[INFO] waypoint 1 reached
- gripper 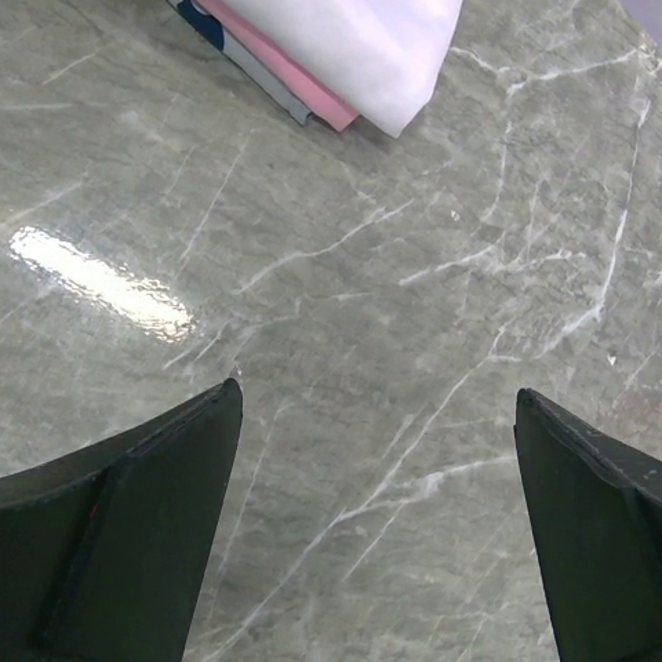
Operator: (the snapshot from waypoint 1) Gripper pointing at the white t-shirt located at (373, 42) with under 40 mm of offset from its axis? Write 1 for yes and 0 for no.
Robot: 1
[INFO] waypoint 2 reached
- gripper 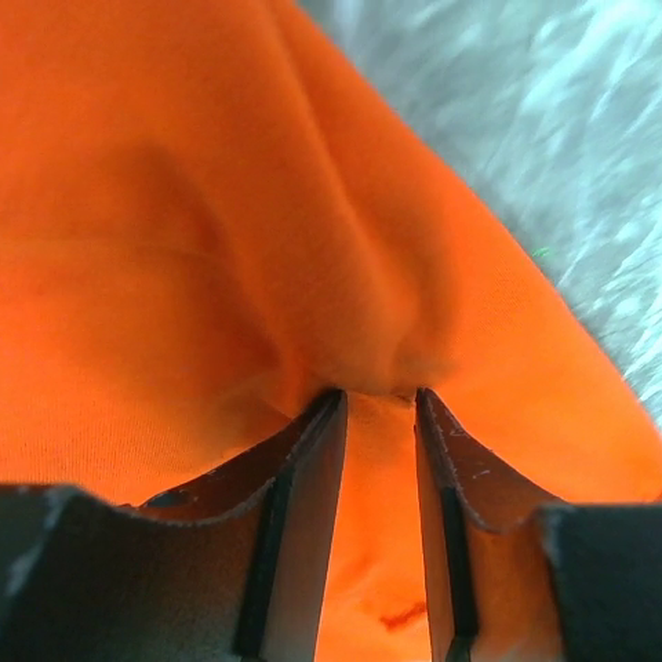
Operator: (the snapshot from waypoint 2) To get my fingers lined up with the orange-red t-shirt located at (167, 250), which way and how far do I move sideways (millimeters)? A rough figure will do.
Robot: 38 to the left
